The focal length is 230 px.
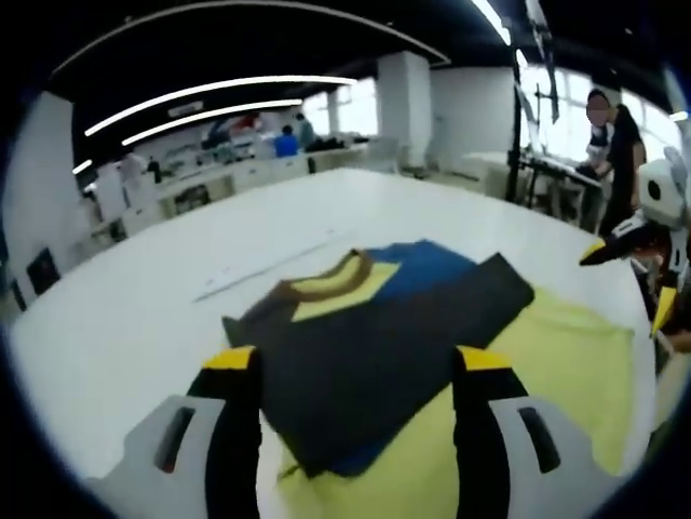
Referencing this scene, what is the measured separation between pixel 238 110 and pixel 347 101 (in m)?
2.88

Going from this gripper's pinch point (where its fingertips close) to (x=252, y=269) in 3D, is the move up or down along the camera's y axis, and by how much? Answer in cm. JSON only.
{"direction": "up", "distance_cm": 2.7}

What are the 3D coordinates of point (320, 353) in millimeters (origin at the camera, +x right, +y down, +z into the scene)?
(-30, 85, 185)

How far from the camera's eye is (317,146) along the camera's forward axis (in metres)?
2.47

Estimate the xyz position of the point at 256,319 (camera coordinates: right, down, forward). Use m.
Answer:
(-0.105, 0.070, 0.224)

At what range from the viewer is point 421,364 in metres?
0.17

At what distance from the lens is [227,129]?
451.6cm

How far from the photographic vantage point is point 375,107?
4.22 m

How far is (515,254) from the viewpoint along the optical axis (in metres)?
0.31

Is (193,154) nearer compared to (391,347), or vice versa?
(391,347)

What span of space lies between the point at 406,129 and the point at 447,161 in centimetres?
96.6

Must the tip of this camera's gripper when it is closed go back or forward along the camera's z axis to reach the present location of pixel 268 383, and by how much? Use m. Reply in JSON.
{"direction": "forward", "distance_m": 0.032}

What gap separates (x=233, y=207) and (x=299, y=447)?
68.6 cm

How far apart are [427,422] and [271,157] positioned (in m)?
2.79

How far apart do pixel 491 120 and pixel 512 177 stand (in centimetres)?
359.3

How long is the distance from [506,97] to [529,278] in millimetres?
4256

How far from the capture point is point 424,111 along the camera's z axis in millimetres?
3562

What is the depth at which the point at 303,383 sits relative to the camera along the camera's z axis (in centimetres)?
15.7

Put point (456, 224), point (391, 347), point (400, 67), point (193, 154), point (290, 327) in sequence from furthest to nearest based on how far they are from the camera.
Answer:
point (193, 154) > point (400, 67) > point (456, 224) > point (290, 327) > point (391, 347)

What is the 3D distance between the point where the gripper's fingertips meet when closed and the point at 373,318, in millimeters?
98

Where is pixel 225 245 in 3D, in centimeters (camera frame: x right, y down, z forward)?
(-25.4, -1.6, 40.1)

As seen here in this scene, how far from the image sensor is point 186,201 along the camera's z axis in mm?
3307

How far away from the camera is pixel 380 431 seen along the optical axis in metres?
0.12

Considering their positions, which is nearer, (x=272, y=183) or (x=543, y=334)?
(x=543, y=334)

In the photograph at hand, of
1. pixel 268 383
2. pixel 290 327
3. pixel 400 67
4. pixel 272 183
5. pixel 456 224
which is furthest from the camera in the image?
pixel 400 67

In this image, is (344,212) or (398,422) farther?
(344,212)

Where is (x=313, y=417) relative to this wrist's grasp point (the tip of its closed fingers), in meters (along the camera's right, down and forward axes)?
(-0.026, 0.064, 0.005)
